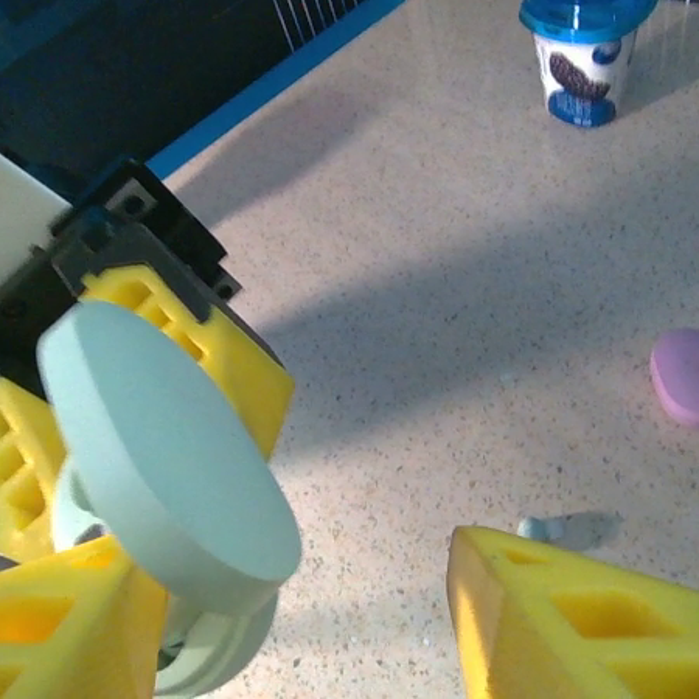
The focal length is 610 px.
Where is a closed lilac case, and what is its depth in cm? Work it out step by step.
Position in the image: (696, 376)
Edges: (697, 330), (697, 427)
Span in pixels = 427 - 330 = 97 px
Actual span ≈ 5.8 cm
Distance from the camera = focal length * actual span / span in pixels = 610 * 5.8 / 97 = 36.5 cm
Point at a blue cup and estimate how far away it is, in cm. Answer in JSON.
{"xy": [587, 31], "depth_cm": 44.6}
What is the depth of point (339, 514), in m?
0.393
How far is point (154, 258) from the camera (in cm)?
15.2
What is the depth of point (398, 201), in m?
0.546
